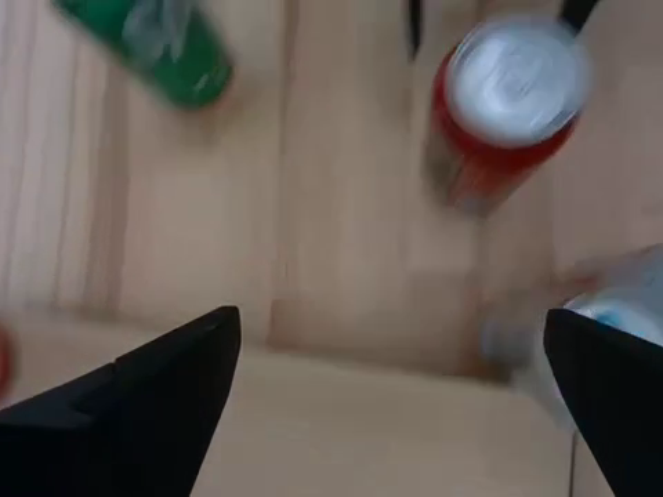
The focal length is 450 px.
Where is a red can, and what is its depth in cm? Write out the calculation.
Pixel: (511, 82)
Opposite edges: (447, 56), (549, 157)
Span in the image = sqrt((549 - 447)^2 + (157 - 56)^2) = 144 px
Actual span: about 6.0 cm
Distance = focal length * actual span / span in the image = 450 * 6.0 / 144 = 18.8 cm
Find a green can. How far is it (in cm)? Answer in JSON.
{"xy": [155, 32], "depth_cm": 24.0}
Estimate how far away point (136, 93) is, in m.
0.334
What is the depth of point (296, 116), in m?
0.318
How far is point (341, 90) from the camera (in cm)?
31.7
